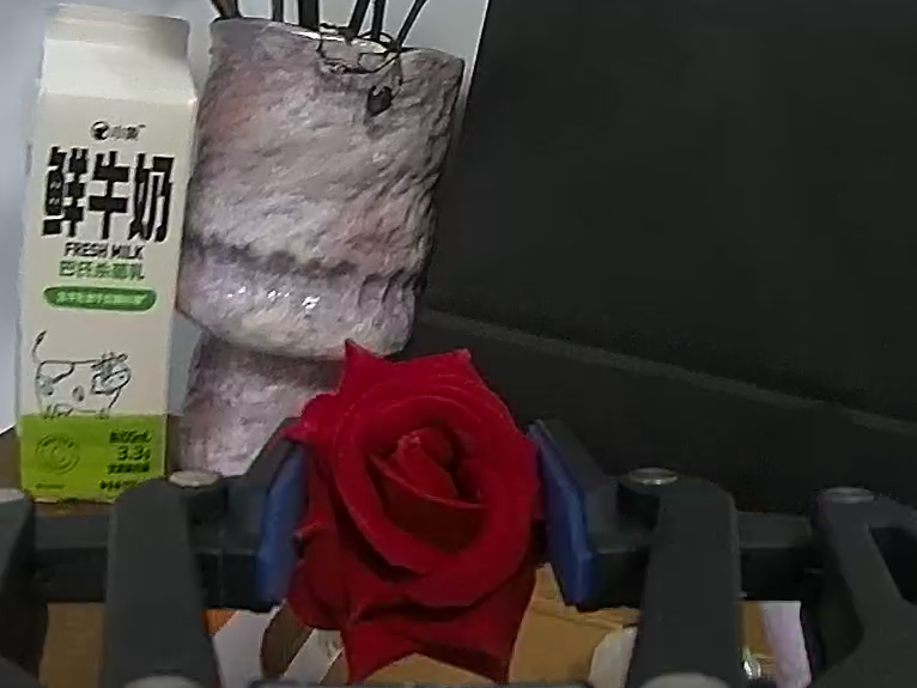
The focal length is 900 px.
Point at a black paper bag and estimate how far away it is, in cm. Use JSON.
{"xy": [727, 196], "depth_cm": 37.0}
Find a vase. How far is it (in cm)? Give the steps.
Location: (321, 132)
Edges: (184, 237), (422, 276)
Apparent span = sqrt((422 - 184)^2 + (276 - 237)^2) = 241 px
Physical span ≈ 11.3 cm
Distance from the camera = focal length * physical span / apparent span = 900 * 11.3 / 241 = 42.2 cm
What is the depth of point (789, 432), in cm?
36.9
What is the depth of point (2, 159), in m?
0.565
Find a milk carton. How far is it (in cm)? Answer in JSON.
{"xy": [115, 83], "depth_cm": 37.7}
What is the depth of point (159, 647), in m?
0.066
